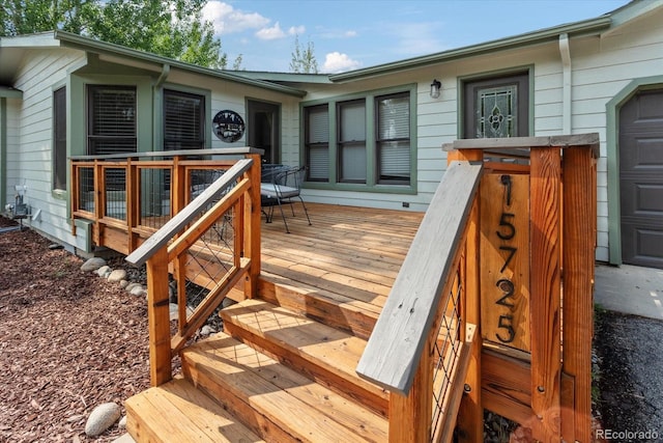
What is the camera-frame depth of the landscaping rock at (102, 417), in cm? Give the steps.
Edges: (85, 434), (117, 403)
Actual size across the view ≈ 26.4 cm
Apparent size = √((117 - 85)² + (434 - 403)²) = 45 px
Focal length ≈ 370 px
Distance from the camera = focal length · actual size / apparent size = 370 · 26.4 / 45 = 217.1 cm
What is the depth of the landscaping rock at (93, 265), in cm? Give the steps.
Edges: (80, 269), (105, 260)
Actual size across the view ≈ 35.4 cm
Apparent size = √((105 - 80)² + (269 - 260)²) = 27 px
Distance from the camera = focal length · actual size / apparent size = 370 · 35.4 / 27 = 485.1 cm
